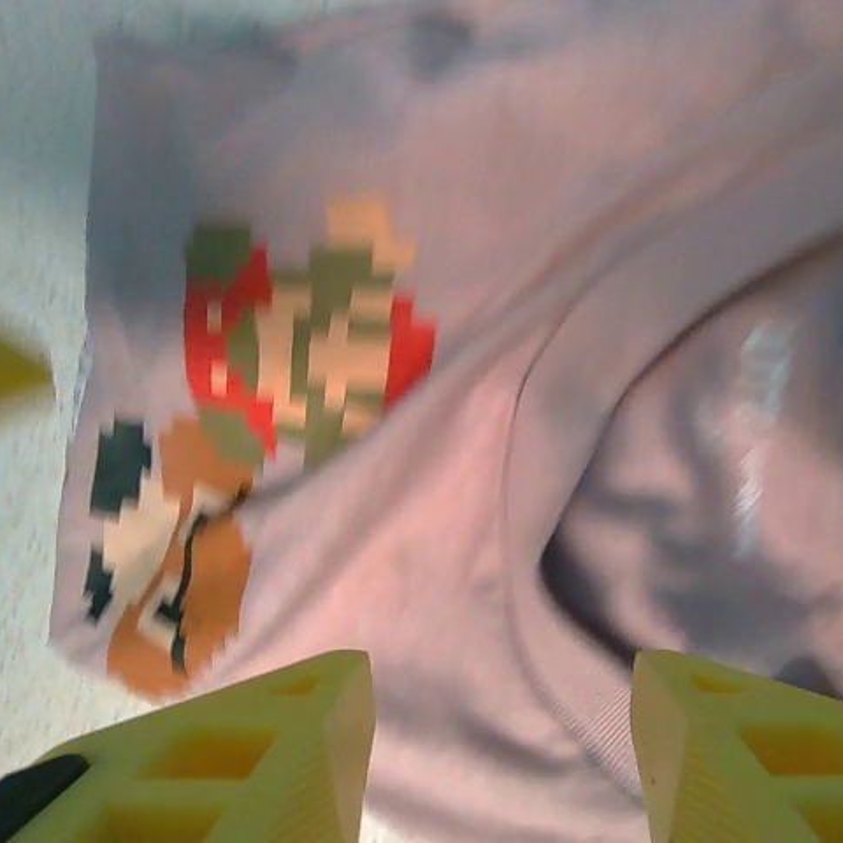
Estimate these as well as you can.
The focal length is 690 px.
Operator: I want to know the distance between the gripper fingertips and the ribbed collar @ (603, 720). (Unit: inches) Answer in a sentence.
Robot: I'd put it at 4.0 inches.
